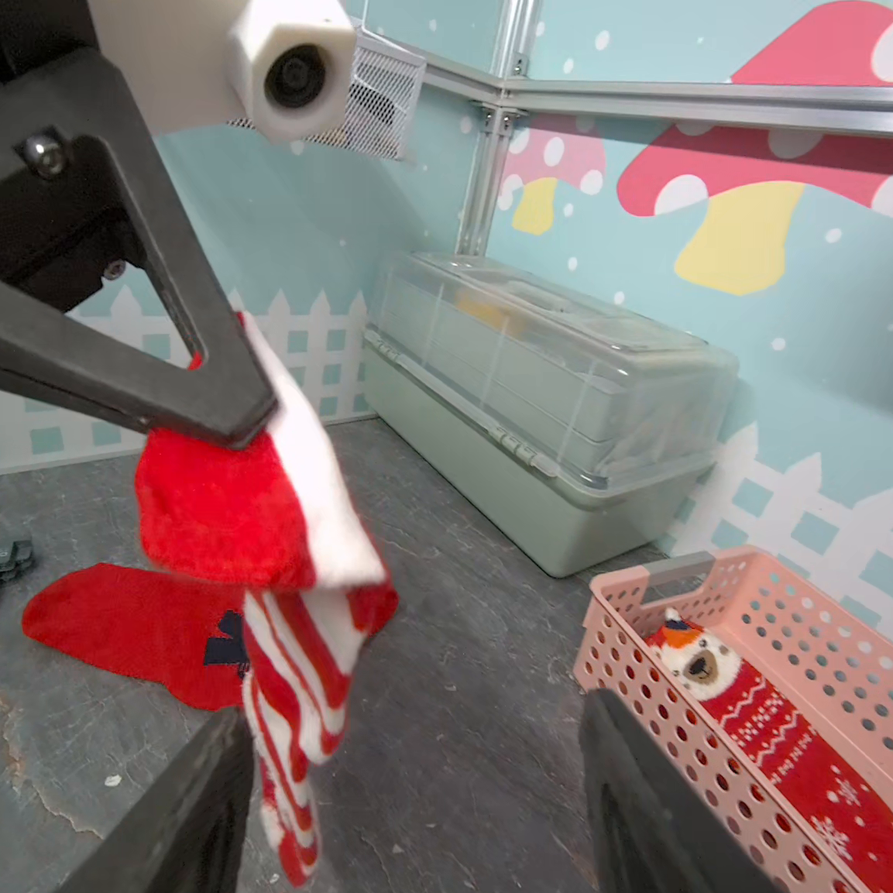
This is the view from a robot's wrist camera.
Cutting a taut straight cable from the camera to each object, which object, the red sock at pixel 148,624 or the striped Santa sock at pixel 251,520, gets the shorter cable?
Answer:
the striped Santa sock
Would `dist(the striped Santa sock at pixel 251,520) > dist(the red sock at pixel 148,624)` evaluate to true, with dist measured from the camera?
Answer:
no
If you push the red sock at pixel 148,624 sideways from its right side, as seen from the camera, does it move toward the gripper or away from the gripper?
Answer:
away from the gripper
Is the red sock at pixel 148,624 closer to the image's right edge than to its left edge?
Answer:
no
